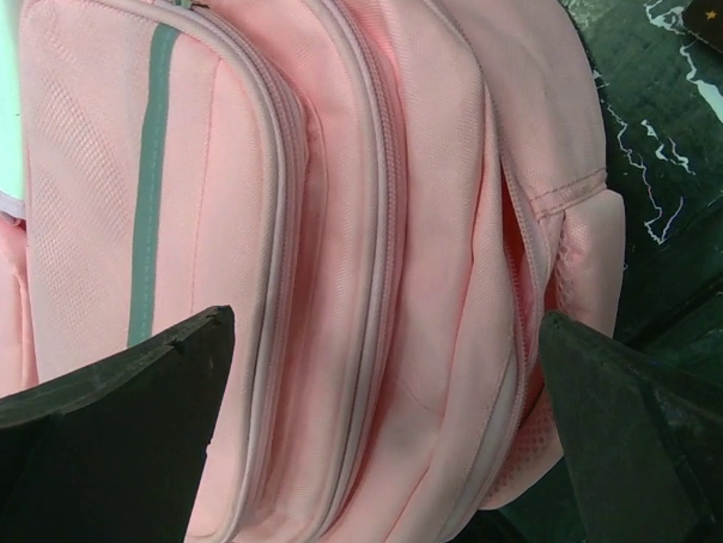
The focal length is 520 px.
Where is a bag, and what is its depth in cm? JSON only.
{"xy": [314, 142], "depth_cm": 15.7}
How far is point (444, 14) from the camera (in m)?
0.150
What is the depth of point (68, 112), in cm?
18.1
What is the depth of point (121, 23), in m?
0.159
